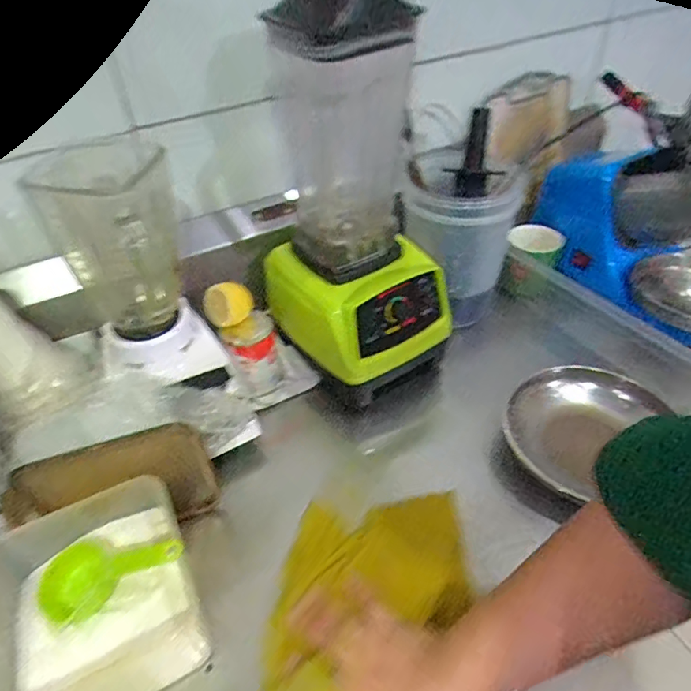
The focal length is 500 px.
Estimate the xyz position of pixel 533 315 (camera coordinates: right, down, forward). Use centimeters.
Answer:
(30.2, -4.7, 82.6)

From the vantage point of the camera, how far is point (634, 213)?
85.4 cm

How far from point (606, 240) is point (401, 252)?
471mm

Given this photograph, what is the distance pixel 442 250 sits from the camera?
0.777m

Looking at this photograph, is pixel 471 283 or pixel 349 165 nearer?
pixel 349 165

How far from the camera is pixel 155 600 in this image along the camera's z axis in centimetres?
46.9

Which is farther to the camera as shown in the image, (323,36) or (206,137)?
(206,137)

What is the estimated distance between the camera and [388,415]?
73.0cm

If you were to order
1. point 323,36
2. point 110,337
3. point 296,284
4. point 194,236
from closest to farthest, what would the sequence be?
1. point 323,36
2. point 110,337
3. point 296,284
4. point 194,236

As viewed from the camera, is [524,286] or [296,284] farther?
[524,286]

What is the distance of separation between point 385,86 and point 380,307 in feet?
0.835

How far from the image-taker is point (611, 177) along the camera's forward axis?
2.667 ft

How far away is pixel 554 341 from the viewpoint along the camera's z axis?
82.7cm

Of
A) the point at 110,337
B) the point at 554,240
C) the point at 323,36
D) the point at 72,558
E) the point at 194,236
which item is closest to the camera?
the point at 72,558

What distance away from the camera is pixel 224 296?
26.61 inches

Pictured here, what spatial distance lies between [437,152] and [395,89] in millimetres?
383

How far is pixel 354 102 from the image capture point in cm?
56.1

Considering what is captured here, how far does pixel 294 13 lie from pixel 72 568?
1.968 feet

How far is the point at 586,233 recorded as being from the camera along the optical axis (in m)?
0.944

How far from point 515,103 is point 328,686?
928 mm

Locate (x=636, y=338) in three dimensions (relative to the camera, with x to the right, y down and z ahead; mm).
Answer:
(401, -10, 716)

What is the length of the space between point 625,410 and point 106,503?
2.103 ft

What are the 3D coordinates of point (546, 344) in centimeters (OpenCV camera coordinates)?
(32.7, -0.1, 83.9)
